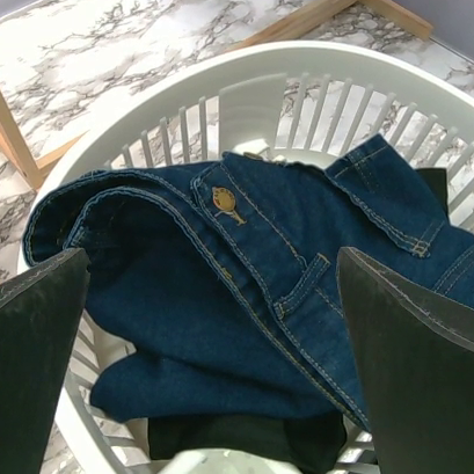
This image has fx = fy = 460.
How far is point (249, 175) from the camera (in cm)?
31.8
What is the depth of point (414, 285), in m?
0.106
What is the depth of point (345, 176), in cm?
38.3
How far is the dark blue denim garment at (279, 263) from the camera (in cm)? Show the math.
Actual size ≈ 17.8 cm
Edges: (268, 162), (297, 416)
Apparent size = √((297 − 268)² + (416 − 162)²) = 256 px
Distance = focal length × actual size / apparent size = 460 × 17.8 / 256 = 32.0 cm
